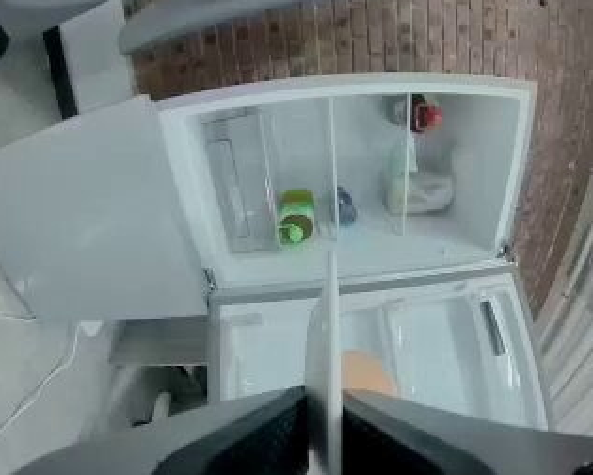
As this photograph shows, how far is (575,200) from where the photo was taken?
116.9 cm

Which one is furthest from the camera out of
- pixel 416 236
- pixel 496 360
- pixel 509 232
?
pixel 416 236

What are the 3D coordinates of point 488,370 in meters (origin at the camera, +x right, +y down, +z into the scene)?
(0.410, 0.285, 0.496)

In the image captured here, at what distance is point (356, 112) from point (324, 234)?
0.431 m

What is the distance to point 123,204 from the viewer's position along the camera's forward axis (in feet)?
1.772

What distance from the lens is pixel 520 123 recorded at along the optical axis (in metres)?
0.517

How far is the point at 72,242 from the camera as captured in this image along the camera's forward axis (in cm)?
57.8

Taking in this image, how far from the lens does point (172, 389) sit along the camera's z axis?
150.8cm

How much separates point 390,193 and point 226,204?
1.704 feet

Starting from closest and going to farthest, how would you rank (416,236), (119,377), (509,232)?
(509,232)
(416,236)
(119,377)

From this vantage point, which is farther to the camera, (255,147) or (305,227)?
(305,227)

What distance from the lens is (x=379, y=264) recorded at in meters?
0.713

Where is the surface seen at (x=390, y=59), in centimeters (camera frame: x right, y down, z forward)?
(33.5, -66.0, 92.1)

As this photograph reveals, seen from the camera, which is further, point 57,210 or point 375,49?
point 375,49

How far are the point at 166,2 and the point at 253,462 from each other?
78.6cm

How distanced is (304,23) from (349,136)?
436 millimetres

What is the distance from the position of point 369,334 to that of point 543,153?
50.57 inches

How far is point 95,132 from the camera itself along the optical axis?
46.8cm

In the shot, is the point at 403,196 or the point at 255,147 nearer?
the point at 255,147

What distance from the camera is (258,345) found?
598 millimetres

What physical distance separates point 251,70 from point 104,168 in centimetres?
66.8

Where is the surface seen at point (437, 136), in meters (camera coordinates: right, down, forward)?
(0.464, -0.341, 0.856)

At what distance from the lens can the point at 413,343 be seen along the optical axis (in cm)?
56.1
